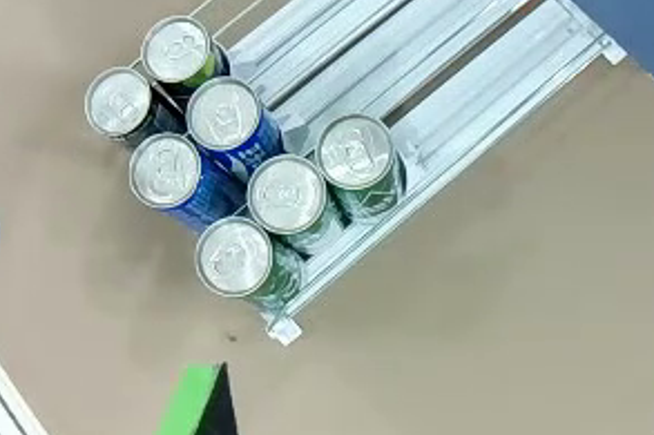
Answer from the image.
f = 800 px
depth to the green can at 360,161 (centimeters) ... 51
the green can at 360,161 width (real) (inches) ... 2
